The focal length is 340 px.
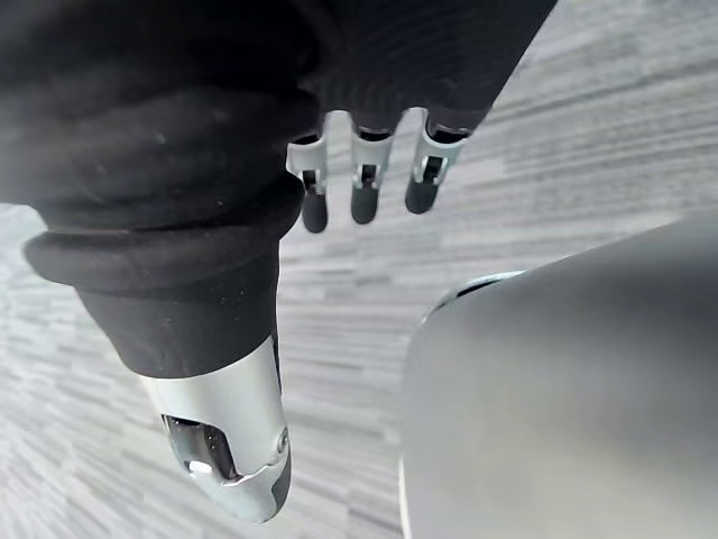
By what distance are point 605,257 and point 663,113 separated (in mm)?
495

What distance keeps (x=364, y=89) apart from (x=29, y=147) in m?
0.062

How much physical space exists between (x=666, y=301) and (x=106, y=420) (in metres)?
1.522

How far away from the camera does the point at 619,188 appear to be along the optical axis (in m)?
0.484

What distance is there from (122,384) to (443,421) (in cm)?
131.3

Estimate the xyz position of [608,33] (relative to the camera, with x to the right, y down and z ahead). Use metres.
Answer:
(0.390, -0.375, 0.505)

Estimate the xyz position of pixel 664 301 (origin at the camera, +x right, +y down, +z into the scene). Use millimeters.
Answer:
(116, 7, 125)

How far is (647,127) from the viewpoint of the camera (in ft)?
1.552

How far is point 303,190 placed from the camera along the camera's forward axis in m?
0.069

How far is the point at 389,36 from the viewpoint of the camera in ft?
0.193

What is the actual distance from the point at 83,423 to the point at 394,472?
128.2 cm

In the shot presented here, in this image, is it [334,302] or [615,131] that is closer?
[615,131]

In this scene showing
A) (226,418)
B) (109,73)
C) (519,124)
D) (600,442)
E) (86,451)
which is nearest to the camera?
(109,73)

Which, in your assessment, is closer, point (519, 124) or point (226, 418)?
point (226, 418)

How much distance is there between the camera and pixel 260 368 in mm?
65

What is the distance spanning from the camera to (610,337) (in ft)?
0.425

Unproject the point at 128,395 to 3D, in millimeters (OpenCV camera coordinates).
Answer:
(-732, 376, 1129)

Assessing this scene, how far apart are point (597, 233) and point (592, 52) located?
280 mm

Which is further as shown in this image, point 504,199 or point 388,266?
point 388,266

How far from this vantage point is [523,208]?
54.8cm

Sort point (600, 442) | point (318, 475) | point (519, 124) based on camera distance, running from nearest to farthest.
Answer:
point (600, 442)
point (519, 124)
point (318, 475)

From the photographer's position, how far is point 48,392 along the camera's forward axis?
149.2cm

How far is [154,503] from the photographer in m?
1.005
